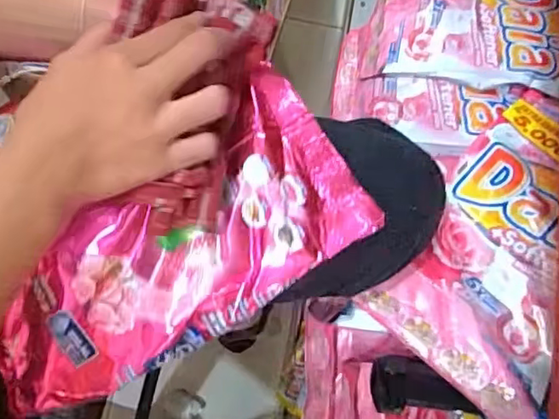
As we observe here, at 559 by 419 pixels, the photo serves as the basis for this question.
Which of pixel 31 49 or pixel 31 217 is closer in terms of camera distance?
pixel 31 217

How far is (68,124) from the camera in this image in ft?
0.963

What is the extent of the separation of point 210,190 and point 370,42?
32.4cm

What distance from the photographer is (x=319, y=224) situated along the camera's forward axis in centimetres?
35.3

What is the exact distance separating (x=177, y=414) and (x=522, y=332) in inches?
24.79

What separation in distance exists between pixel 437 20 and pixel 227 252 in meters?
0.342

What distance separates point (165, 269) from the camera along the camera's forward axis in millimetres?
348

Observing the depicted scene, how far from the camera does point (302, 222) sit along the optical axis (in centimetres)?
35.0

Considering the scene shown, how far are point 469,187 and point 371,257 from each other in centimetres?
10.2

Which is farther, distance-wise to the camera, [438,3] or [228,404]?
[228,404]

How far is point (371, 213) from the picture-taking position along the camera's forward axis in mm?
358

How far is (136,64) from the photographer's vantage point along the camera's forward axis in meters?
0.294

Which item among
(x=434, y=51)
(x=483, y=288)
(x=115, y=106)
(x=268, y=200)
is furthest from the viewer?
(x=434, y=51)

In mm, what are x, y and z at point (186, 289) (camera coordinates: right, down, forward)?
(-56, 47, 352)

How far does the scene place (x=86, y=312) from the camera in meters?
0.352

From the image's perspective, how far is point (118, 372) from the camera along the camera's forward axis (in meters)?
0.366

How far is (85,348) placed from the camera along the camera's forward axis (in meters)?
0.356

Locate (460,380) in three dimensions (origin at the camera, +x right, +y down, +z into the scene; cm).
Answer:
(12.6, 11.8, 43.7)

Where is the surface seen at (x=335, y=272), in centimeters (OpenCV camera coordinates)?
(4.1, 4.6, 44.7)

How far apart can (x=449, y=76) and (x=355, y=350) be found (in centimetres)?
25.4

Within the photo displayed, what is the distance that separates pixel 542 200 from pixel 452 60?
15.4 centimetres

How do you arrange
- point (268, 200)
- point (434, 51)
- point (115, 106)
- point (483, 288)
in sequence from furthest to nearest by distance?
point (434, 51), point (483, 288), point (268, 200), point (115, 106)
